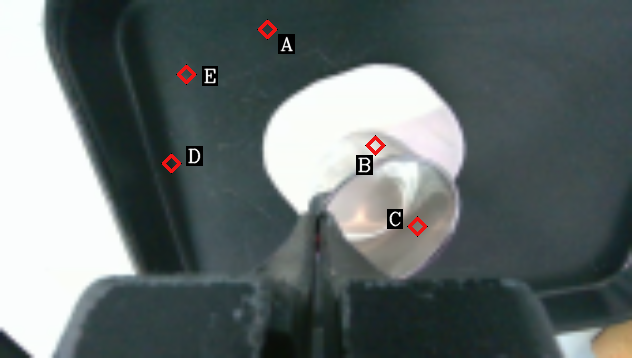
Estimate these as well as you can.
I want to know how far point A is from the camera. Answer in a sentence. In this image, the depth of point A is roughly 15 centimeters.
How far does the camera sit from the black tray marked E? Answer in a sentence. From the lens, the black tray marked E is about 15 centimeters away.
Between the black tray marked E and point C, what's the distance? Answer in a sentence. The 3D distance between the black tray marked E and point C comes to 14 centimeters.
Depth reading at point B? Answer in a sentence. The distance between the lens and point B is 16 centimeters.
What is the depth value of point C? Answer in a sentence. The distance between the lens and point C is 17 centimeters.
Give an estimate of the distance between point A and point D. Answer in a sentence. Measured in 3D, the distance from point A to point D is 8 centimeters.
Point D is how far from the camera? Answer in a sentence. The range from the camera to point D is 17 centimeters.
